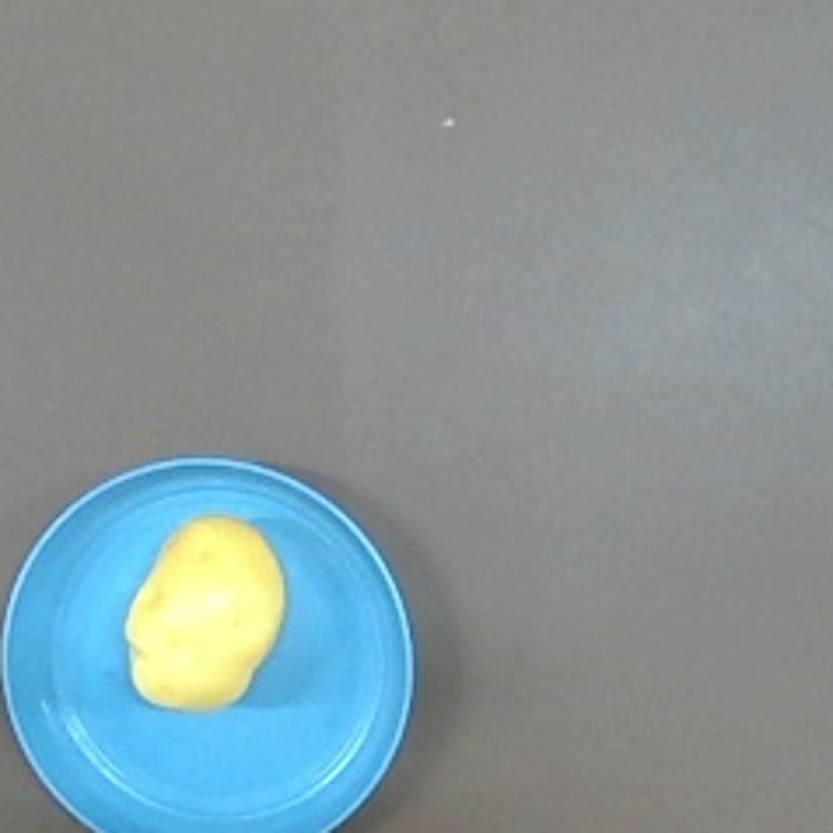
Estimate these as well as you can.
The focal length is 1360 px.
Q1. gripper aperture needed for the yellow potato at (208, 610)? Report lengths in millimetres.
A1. 63 mm

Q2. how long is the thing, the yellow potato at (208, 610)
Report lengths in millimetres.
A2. 93 mm

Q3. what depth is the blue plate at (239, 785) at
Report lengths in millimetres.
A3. 668 mm

